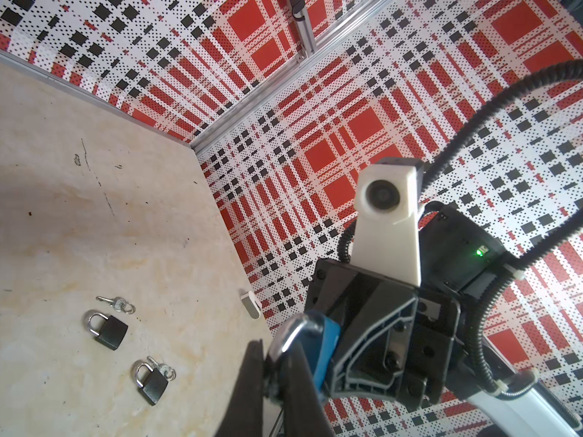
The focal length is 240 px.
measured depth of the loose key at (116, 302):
13in
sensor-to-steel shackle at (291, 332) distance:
3in
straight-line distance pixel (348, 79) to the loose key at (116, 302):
29in
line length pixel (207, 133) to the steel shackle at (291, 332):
32in
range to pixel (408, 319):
6in
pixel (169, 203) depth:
21in
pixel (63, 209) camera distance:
13in
